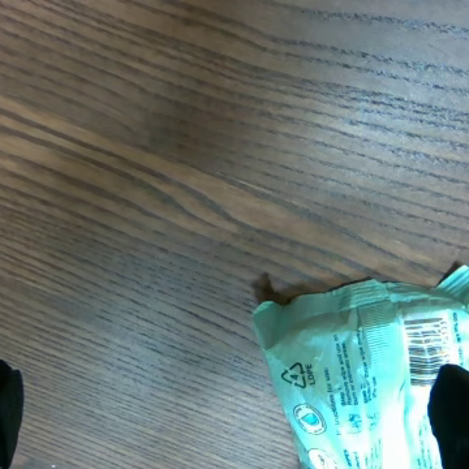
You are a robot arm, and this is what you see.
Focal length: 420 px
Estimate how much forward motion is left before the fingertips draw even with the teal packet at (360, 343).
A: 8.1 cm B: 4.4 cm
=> B
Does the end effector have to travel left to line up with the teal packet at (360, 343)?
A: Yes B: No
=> B
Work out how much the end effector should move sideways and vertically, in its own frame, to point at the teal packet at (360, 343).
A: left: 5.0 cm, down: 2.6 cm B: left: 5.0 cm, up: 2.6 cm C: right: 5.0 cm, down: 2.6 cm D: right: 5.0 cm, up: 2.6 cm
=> C
